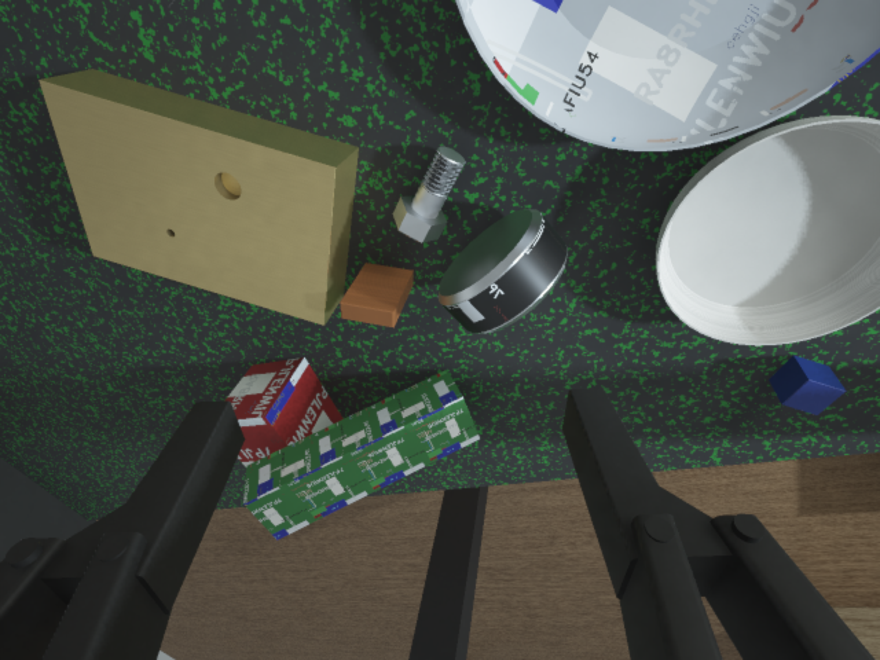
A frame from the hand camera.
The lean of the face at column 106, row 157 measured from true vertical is 90 deg.
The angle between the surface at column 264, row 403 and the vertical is 0 deg.
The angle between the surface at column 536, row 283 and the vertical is 52 deg.
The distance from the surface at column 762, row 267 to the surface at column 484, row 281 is 0.19 m.
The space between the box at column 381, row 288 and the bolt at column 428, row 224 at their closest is 0.04 m.
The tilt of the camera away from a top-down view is 39 deg.
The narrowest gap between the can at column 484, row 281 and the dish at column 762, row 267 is 0.06 m.
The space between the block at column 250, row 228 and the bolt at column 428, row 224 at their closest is 0.03 m.
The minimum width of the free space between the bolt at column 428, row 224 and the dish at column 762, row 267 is 0.13 m.
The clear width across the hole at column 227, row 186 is 0.02 m.
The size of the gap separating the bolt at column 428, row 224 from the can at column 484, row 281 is 0.02 m.
